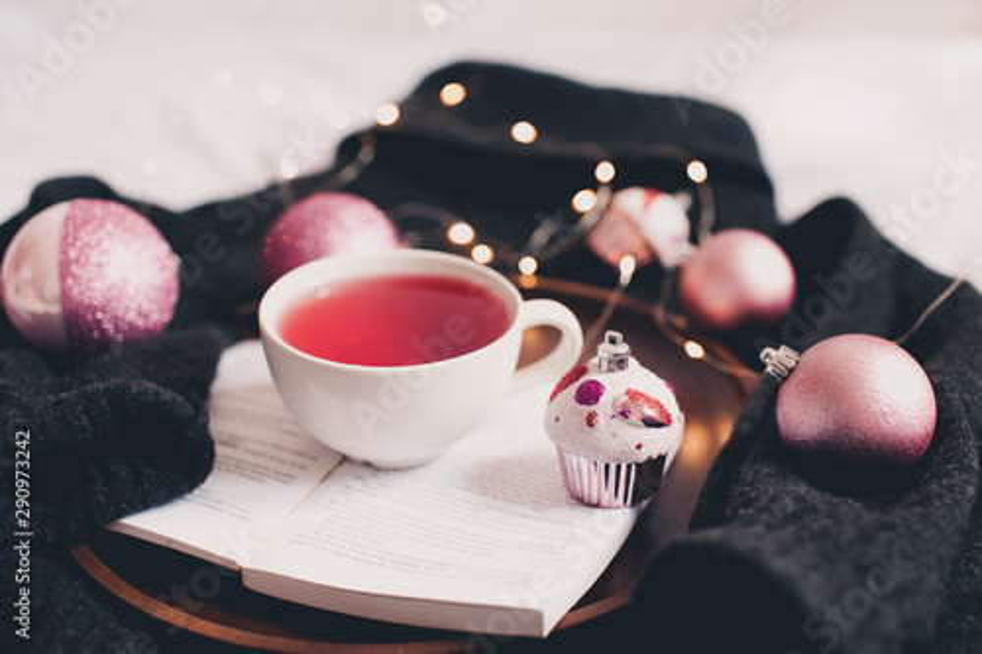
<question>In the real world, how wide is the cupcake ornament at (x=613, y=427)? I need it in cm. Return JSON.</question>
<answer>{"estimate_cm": 5.4}</answer>
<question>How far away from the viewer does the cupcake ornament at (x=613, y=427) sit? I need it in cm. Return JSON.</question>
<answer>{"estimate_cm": 45.7}</answer>
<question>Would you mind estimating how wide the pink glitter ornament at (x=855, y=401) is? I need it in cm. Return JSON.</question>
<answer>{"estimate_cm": 6.7}</answer>
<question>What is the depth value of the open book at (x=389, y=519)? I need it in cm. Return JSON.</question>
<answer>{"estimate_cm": 46.5}</answer>
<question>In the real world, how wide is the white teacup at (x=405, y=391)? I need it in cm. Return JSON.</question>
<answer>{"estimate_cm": 8.5}</answer>
